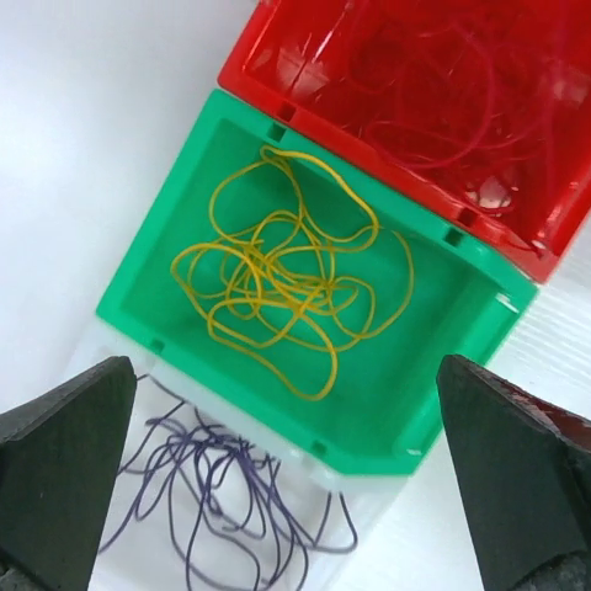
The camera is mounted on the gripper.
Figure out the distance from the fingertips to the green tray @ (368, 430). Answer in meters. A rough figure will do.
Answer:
0.15 m
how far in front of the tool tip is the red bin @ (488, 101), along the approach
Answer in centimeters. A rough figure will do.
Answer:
18 cm
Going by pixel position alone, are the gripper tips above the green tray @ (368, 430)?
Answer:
yes
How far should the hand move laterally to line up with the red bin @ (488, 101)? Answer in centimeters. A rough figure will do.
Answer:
right by 11 cm
